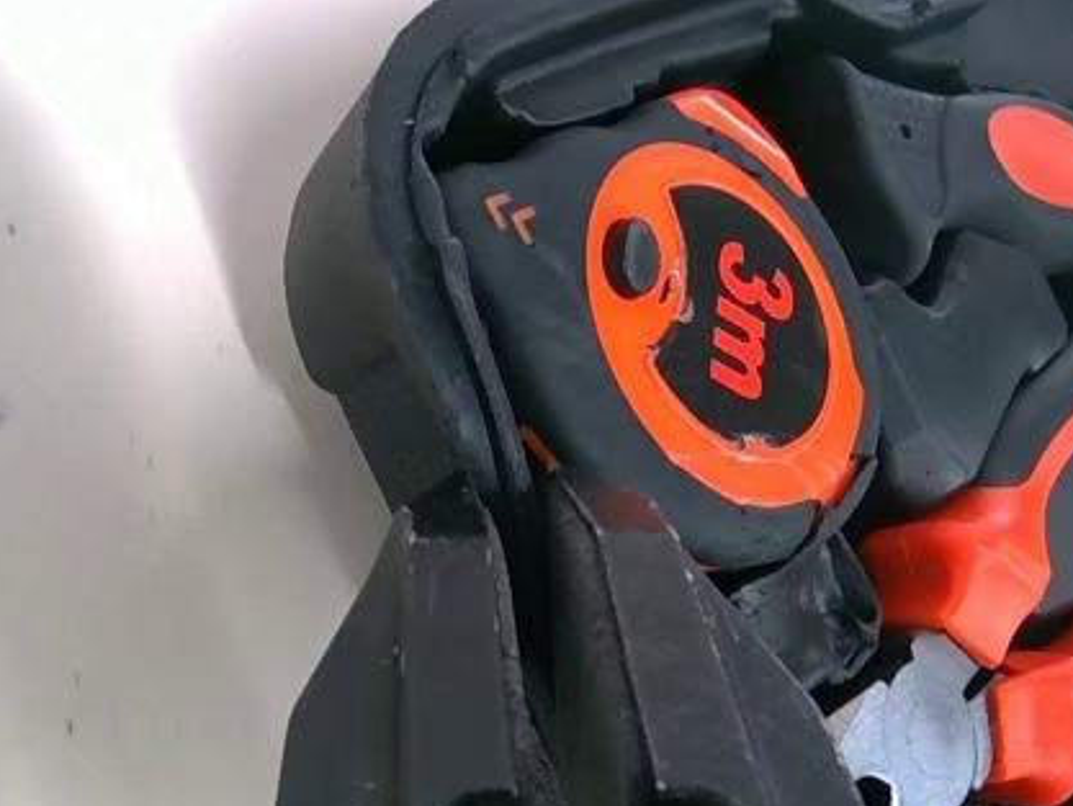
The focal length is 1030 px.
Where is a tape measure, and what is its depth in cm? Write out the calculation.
Pixel: (670, 297)
Edges: (609, 127), (759, 563)
Apparent size = √((759 - 609)² + (563 - 127)²) = 461 px
Physical size ≈ 5.2 cm
Distance = focal length · physical size / apparent size = 1030 · 5.2 / 461 = 11.6 cm
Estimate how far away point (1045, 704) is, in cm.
13.1
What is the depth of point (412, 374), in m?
0.100
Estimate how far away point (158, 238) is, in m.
0.121
